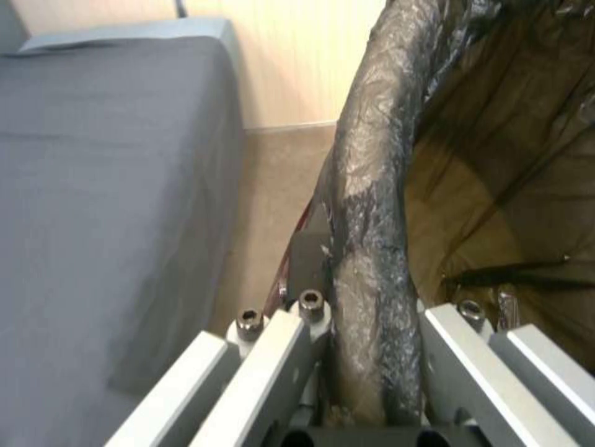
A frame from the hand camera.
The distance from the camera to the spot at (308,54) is 86.5 centimeters.
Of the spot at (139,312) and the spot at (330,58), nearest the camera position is the spot at (139,312).
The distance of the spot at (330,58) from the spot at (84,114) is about 61.6 centimeters.
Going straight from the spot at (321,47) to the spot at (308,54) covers 4.1 centimeters.
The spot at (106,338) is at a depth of 30.0 centimeters.
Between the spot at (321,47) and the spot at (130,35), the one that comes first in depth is the spot at (130,35).
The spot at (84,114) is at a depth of 54.3 centimeters.
